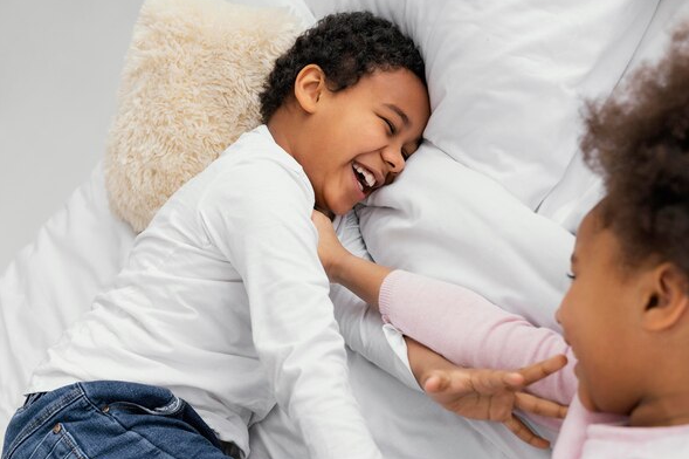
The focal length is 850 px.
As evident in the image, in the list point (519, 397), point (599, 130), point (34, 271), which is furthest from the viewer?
point (34, 271)

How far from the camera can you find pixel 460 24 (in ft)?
3.86

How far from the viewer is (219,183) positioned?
3.58 ft

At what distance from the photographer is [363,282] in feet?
3.68

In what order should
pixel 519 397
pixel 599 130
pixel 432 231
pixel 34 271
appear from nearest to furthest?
pixel 599 130 → pixel 519 397 → pixel 432 231 → pixel 34 271

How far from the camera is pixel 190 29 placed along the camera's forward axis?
4.30 ft

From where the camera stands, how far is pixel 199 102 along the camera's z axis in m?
1.30

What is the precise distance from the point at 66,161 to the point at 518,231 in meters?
1.10

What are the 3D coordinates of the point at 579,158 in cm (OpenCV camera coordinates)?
(31, -9, 112)

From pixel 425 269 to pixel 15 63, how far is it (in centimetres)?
123

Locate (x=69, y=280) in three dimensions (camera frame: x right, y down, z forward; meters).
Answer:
(-0.44, 0.08, 1.38)

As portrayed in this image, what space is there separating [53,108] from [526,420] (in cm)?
130

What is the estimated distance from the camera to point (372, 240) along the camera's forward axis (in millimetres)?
1220

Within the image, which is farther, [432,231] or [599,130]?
[432,231]

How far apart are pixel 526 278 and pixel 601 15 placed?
367 millimetres

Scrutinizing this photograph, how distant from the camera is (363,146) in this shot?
119 cm

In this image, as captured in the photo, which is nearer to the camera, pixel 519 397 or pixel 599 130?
pixel 599 130

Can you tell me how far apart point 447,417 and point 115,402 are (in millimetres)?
407

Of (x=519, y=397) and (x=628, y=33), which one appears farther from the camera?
(x=628, y=33)

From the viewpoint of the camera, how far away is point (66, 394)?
1.03 metres

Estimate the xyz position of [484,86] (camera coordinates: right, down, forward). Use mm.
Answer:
(189, -192, 1147)

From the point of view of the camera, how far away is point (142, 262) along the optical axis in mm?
1133

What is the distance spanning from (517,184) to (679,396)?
16.4 inches
